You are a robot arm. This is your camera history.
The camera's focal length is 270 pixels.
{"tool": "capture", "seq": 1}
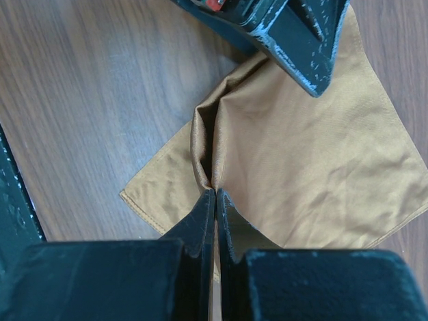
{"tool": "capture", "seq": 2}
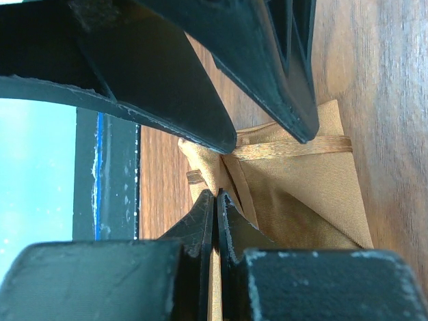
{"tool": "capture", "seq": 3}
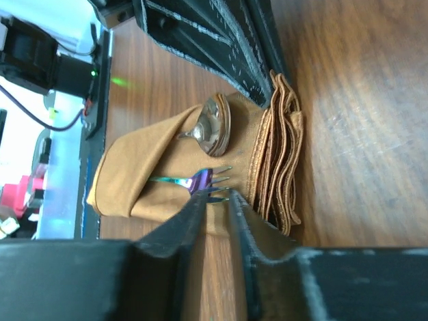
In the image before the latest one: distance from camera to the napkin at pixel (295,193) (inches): 5.7
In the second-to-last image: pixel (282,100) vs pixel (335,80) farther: pixel (335,80)
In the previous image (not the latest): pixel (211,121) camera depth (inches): 4.8
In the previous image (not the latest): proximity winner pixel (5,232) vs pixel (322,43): pixel (322,43)
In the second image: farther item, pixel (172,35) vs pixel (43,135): pixel (43,135)
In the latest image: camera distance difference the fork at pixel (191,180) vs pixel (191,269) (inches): 4.6
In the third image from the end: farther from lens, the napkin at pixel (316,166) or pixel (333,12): napkin at pixel (316,166)
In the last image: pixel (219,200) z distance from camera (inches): 6.1
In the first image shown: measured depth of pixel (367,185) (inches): 11.2
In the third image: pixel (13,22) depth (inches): 14.3
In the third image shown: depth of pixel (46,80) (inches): 16.2
